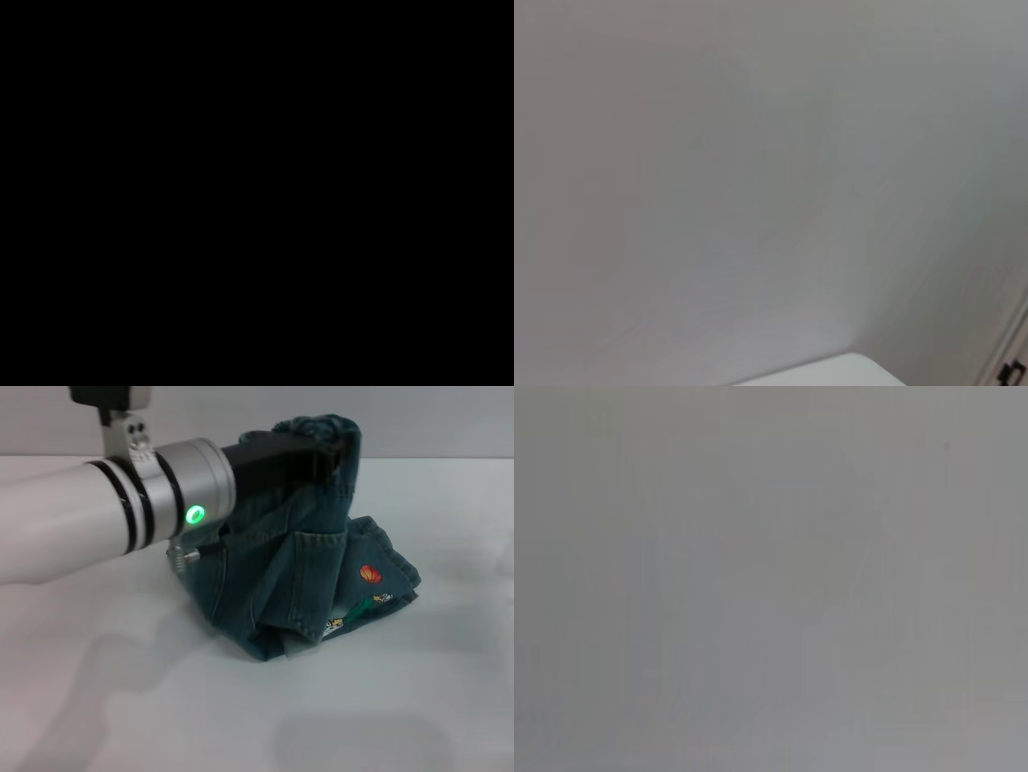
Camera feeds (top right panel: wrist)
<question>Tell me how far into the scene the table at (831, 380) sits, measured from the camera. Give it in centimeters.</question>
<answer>67.6</answer>
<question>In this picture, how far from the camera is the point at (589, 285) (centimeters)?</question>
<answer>41.9</answer>
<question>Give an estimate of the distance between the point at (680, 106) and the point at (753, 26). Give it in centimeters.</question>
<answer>8.2</answer>
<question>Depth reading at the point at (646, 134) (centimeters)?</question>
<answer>39.9</answer>
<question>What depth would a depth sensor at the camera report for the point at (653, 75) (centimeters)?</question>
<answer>38.2</answer>
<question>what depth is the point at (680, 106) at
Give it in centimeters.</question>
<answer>40.8</answer>
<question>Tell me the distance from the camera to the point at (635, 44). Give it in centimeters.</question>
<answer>36.2</answer>
